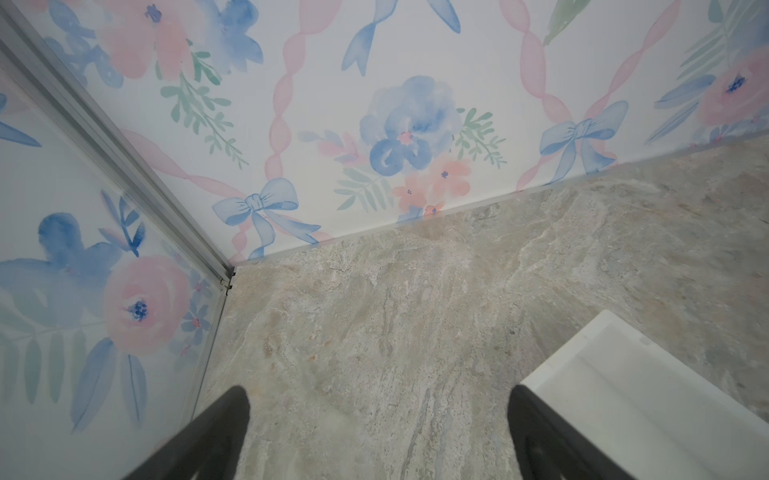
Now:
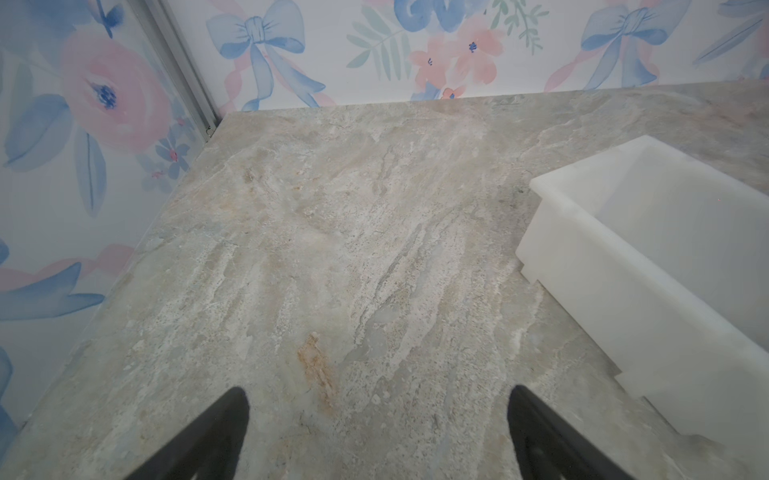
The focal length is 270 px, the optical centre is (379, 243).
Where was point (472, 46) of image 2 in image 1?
[444, 174]
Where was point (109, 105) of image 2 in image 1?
[142, 316]
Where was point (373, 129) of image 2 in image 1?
[369, 269]
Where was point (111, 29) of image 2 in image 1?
[137, 249]
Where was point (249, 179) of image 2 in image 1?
[268, 352]
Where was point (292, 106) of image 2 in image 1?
[294, 246]
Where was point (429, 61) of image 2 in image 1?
[408, 192]
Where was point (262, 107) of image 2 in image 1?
[267, 252]
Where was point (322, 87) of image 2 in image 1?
[318, 227]
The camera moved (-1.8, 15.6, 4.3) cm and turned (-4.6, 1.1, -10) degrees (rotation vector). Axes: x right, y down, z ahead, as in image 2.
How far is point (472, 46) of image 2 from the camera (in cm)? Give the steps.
In image 1: (444, 174)
Lens distortion: small, but non-square pixels can throw off triangulation
Depth by eye ≈ 41.5 cm
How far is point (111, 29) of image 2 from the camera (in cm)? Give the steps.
In image 1: (137, 249)
Lens distortion: small, but non-square pixels can throw off triangulation
Depth by eye ≈ 31.5 cm
